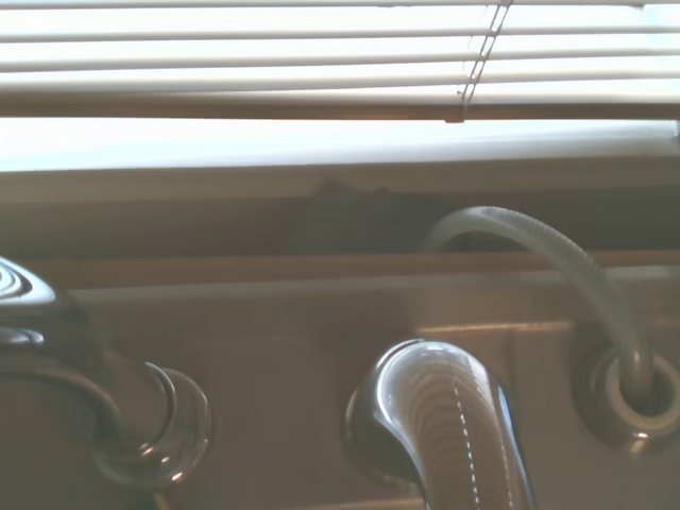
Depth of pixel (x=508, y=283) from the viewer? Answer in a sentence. Along the camera's viewing axis, pixel (x=508, y=283) is 11.7 inches out.
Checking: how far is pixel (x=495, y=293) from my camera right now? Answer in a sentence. The camera sees pixel (x=495, y=293) at a depth of 11.6 inches.
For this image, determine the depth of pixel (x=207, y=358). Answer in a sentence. Measured from the camera, pixel (x=207, y=358) is 10.9 inches away.
